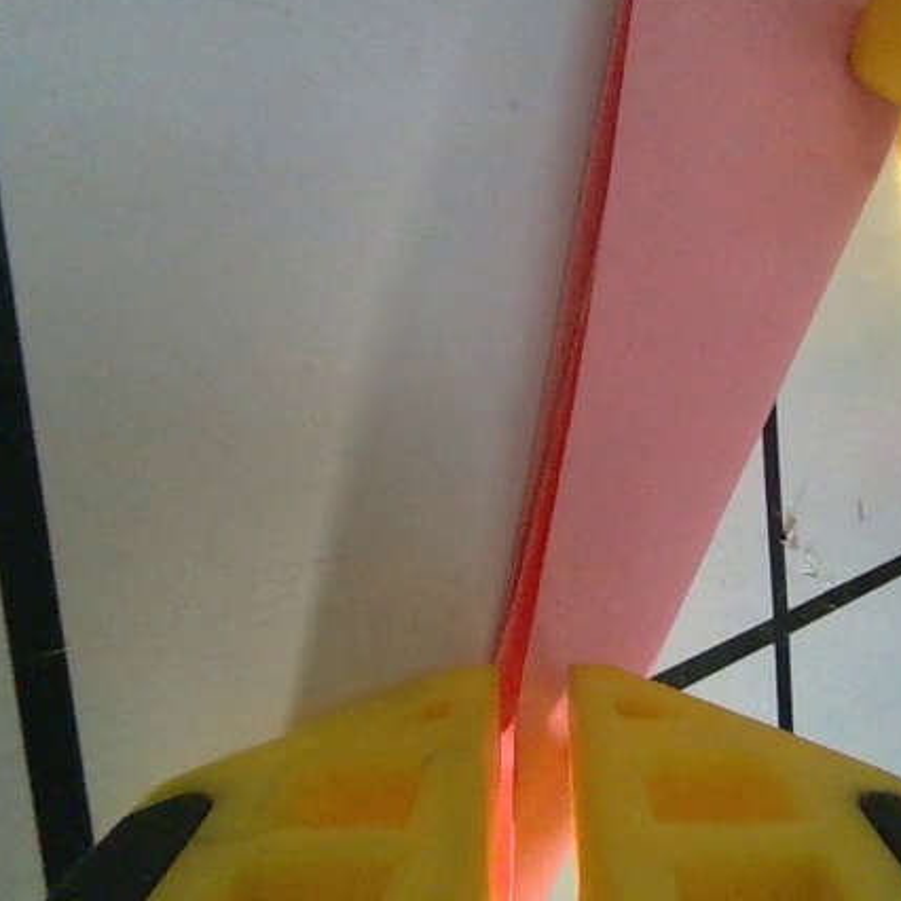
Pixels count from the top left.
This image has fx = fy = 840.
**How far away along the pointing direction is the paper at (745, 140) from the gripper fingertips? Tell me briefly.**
Looks like 0.055 m.

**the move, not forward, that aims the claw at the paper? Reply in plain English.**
0.031 m to the right and 0.052 m up, then it's aligned.

